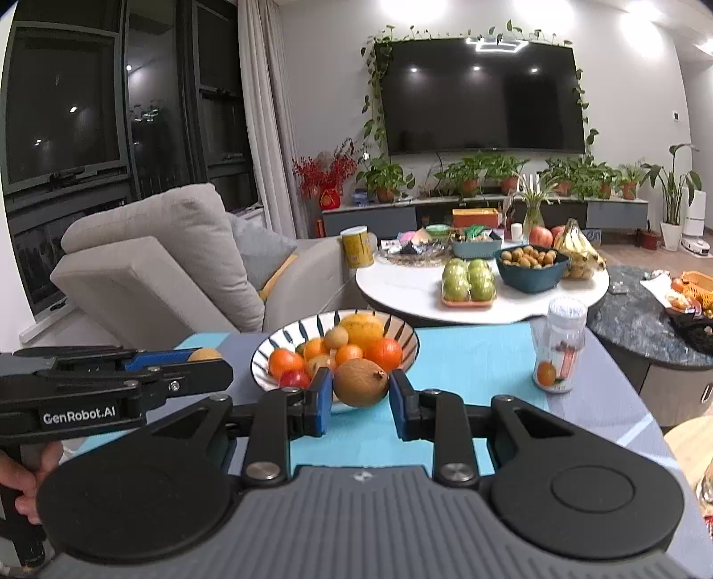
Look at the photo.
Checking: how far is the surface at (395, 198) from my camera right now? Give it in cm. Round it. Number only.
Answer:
236
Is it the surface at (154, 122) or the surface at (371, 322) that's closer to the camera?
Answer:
surface at (371, 322)
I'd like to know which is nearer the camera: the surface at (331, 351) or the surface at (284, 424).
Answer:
surface at (284, 424)
